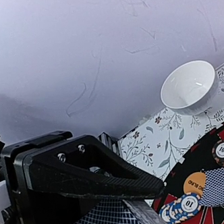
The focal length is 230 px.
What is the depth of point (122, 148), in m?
0.547
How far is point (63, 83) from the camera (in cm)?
49.7
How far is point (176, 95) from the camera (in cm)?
45.4
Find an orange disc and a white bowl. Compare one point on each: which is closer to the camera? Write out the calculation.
Orange disc: at (195, 184), depth ≈ 37.3 cm
White bowl: at (189, 86), depth ≈ 45.1 cm
Comparison: 37.3 < 45.1
Closer: orange disc
